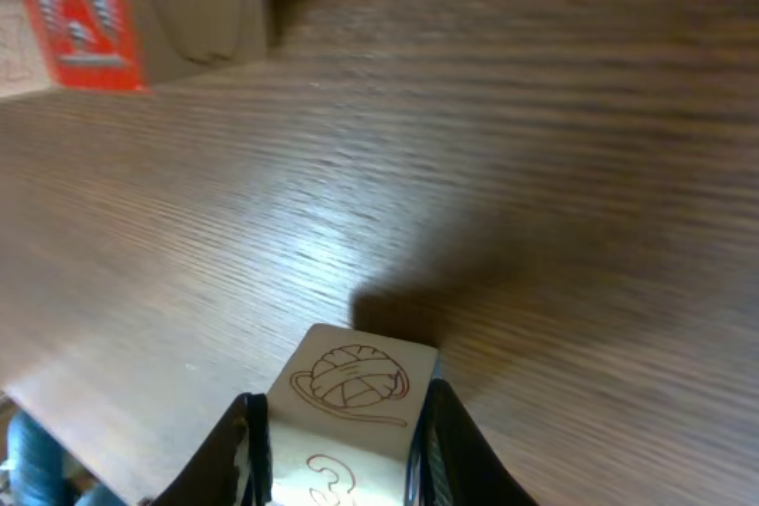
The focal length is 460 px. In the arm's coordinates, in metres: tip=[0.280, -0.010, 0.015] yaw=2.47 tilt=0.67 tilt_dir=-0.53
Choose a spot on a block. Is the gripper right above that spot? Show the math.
Block: pixel (124, 44)
Where the gripper would land: (327, 415)
Error right in the image ≈ -0.033 m
Error up in the image ≈ 0.070 m
Image right, in the arm's axes = (cos(yaw), sin(yaw)) = (cos(2.47), sin(2.47)) = (-0.783, 0.622)
Image up, in the arm's axes = (-sin(yaw), cos(yaw)) = (-0.622, -0.783)
Move = error right · image right + error up · image up = -0.033 · (-0.783, 0.622) + 0.070 · (-0.622, -0.783) = (-0.018, -0.075) m
New position = tip + move = (0.280, -0.010) + (-0.018, -0.075) = (0.262, -0.085) m
Length of the move = √((-0.018)² + (-0.075)²) = 0.077 m
Lined up (within 0.02 m)? 0.077 ≥ 0.02, so no
